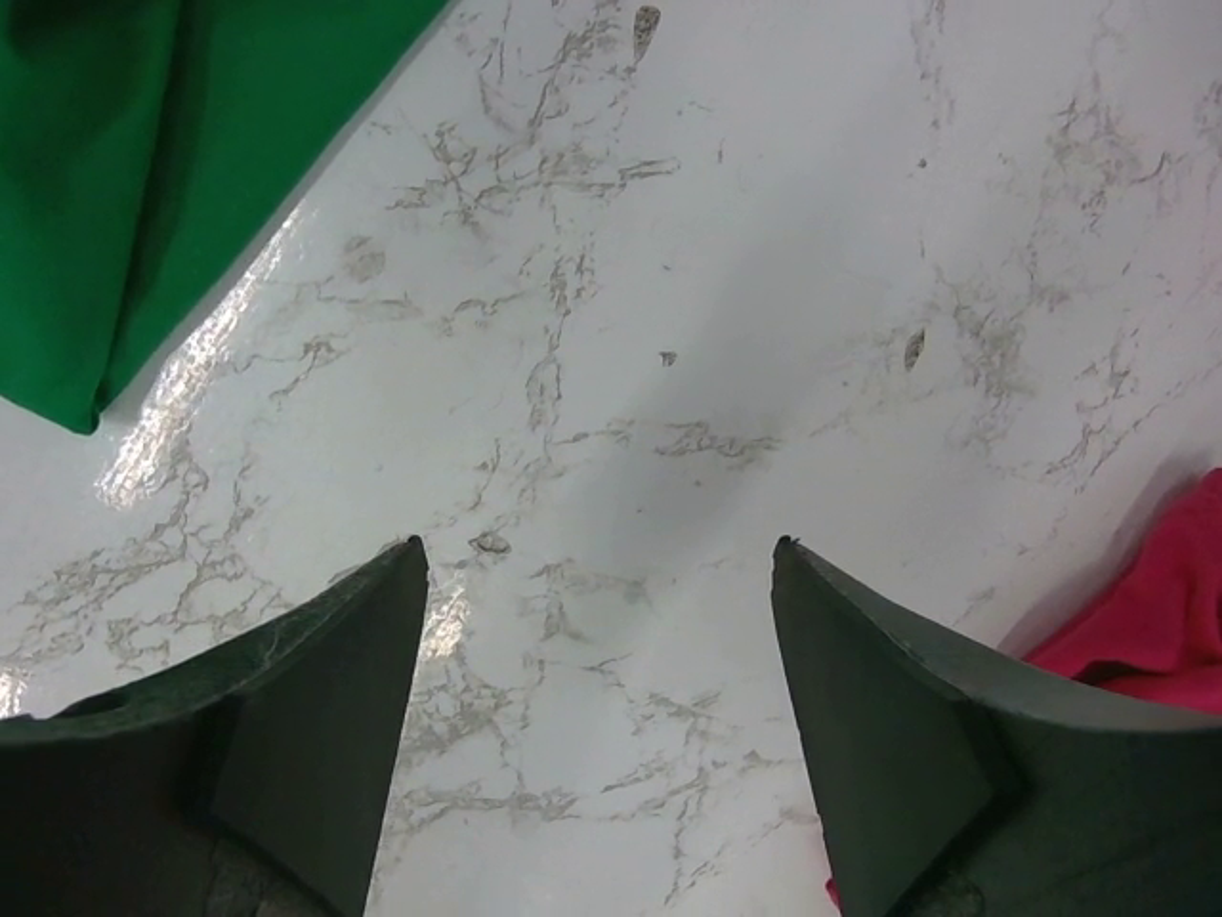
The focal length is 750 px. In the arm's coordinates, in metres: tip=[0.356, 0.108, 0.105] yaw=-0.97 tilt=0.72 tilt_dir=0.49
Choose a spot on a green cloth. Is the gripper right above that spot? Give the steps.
Green cloth: pixel (163, 123)
Where the gripper would land: (572, 483)
Gap right in the picture ≈ -0.110 m
Gap up in the picture ≈ 0.105 m
Picture right, in the arm's axes = (cos(yaw), sin(yaw)) = (cos(-0.97), sin(-0.97)) = (0.565, -0.825)
Picture up, in the arm's axes = (-sin(yaw), cos(yaw)) = (0.825, 0.565)
Move = gap right × picture right + gap up × picture up = -0.110 × (0.565, -0.825) + 0.105 × (0.825, 0.565) = (0.024, 0.150) m
Target = tip + move = (0.356, 0.108) + (0.024, 0.150) = (0.380, 0.258) m
Length of the move = √(0.024² + 0.150²) = 0.152 m
Lined up (within 0.02 m)? 0.152 ≥ 0.02, so no
